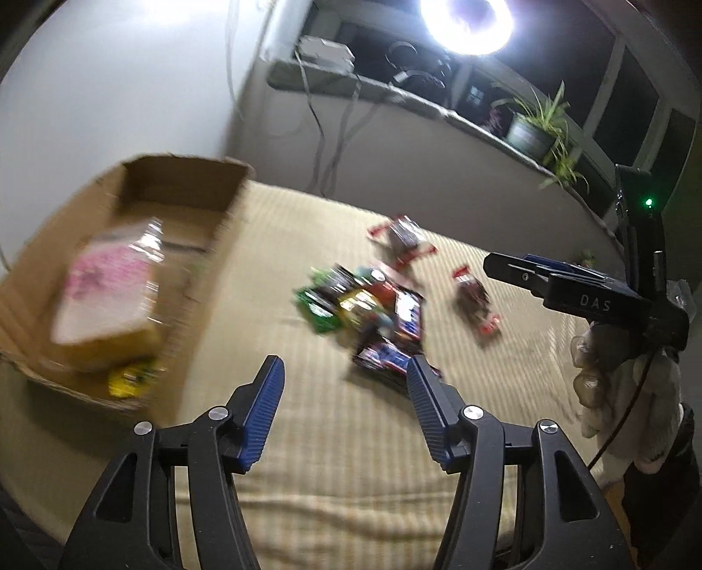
1. Need depth of the potted plant at 532,127 from the camera. (in millimetres) Reply in plain English.
The camera is 523 millimetres from the potted plant at 532,127.
2. Depth estimate for the open cardboard box at 131,262, please. (in millimetres) Reply in plain English.
I'd say 140 millimetres.
3. Range to the yellow pack at 131,376 (millimetres)? Reply in plain English.
118 millimetres or so.
4. Depth estimate for the point at 566,190, please. (in millimetres) Reply in plain English.
It's 581 millimetres away.
5. What depth does the camera see the beige striped table cover at 351,438 at (millimetres)? Reply in plain English.
The depth is 157 millimetres.
6. Let me know the depth of the point at 494,309. (in millimetres) Reply in plain English.
The camera is 313 millimetres from the point at 494,309.
